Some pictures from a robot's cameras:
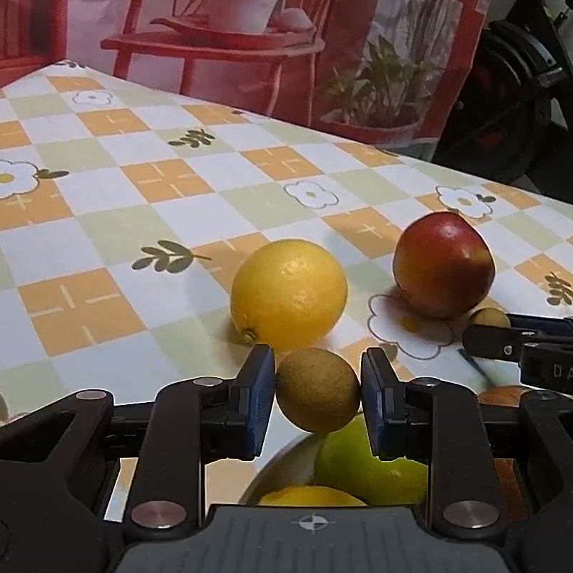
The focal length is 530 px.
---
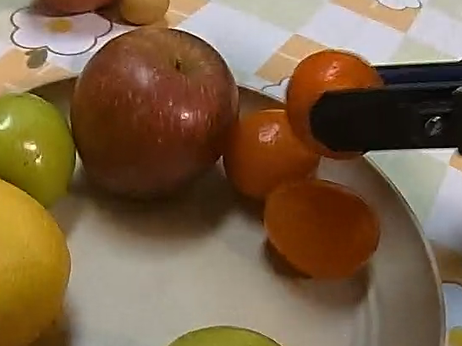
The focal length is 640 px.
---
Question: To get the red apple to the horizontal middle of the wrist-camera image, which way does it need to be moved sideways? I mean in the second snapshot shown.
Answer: Right.

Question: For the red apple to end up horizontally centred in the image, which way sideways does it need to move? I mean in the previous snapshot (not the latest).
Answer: Left.

